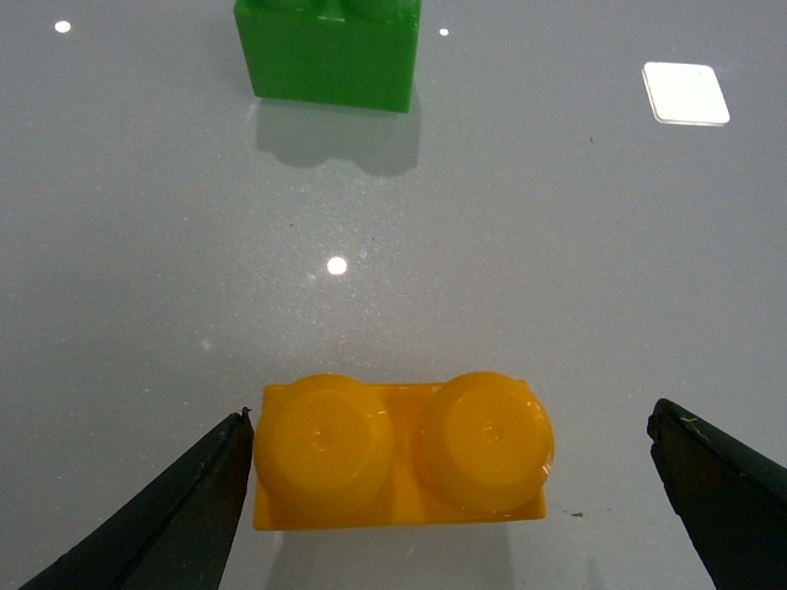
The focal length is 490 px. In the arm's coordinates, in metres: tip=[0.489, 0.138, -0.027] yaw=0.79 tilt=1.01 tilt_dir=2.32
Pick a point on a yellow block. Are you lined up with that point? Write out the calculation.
Yellow block: at (400, 449)
Where the gripper would land if lowered straight down: (436, 405)
Error right in the image ~ -0.007 m
Error up in the image ~ -0.008 m
Image right, in the arm's axes = (cos(yaw), sin(yaw)) = (cos(0.79), sin(0.79)) = (0.704, 0.710)
Image up, in the arm's axes = (-sin(yaw), cos(yaw)) = (-0.710, 0.704)
Move = error right * image right + error up * image up = -0.007 * (0.704, 0.710) + (-0.008) * (-0.710, 0.704) = (0.001, -0.011) m
Goal = tip + move = (0.489, 0.138) + (0.001, -0.011) = (0.490, 0.127) m
Length of the move = sqrt(0.001**2 + (-0.011)**2) = 0.011 m
Lined up (within 0.02 m)? 0.011 < 0.02, so yes
